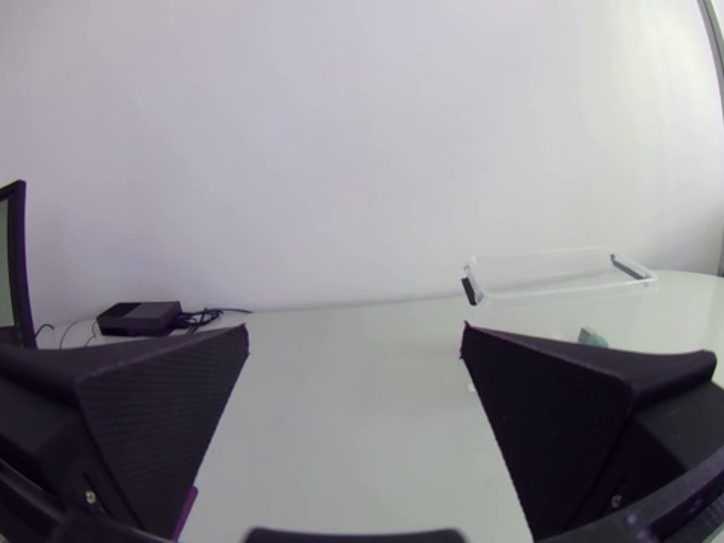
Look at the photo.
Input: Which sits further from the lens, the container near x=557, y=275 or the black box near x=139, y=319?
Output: the black box
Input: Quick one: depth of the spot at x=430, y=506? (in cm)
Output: Depth: 30.1 cm.
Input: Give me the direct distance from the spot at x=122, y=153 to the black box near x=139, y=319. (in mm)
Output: ~454 mm
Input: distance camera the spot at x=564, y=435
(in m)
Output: The spot at x=564, y=435 sits about 0.061 m away.
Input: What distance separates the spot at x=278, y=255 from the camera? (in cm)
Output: The camera is 82.6 cm from the spot at x=278, y=255.
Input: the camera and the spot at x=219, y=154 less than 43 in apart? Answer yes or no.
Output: Yes.
